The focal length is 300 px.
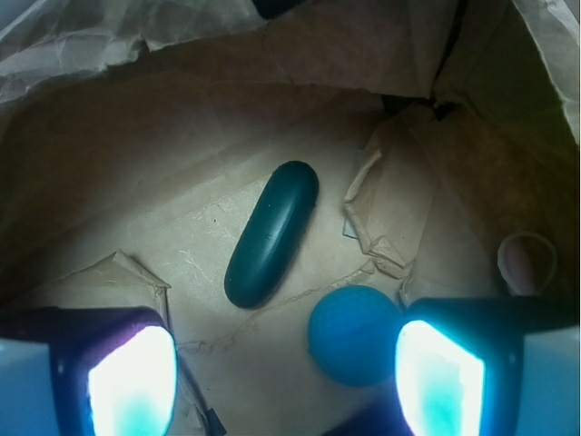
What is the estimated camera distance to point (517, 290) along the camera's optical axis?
12.1 centimetres

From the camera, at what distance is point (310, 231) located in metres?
0.148

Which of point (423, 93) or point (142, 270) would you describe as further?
point (142, 270)

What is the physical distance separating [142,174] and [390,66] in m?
0.117

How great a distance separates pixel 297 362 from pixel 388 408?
0.154ft

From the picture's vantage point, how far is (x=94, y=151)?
12.1cm

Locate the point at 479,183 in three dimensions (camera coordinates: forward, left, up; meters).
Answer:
(0.135, -0.095, 0.018)

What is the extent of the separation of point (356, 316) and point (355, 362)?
0.017 meters

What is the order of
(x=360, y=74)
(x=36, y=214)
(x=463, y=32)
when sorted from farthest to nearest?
1. (x=36, y=214)
2. (x=360, y=74)
3. (x=463, y=32)

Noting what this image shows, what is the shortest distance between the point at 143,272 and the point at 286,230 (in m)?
0.073

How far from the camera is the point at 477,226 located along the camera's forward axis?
14.0cm

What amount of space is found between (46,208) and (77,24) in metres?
0.089

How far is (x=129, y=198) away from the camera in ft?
0.484

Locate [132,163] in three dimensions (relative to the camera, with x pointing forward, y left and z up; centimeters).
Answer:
(13.8, 6.7, 2.7)

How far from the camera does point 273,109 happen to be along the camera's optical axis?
14.5 centimetres

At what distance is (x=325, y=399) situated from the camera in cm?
13.6

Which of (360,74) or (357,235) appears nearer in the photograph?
(360,74)

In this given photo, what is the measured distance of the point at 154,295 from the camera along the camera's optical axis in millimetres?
144

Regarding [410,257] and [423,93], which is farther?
[410,257]

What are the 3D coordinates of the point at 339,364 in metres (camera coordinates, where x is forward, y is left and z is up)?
(0.111, -0.024, -0.054)

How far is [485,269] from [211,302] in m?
0.133

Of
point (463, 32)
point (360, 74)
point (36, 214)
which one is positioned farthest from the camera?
point (36, 214)

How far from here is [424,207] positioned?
0.145 m
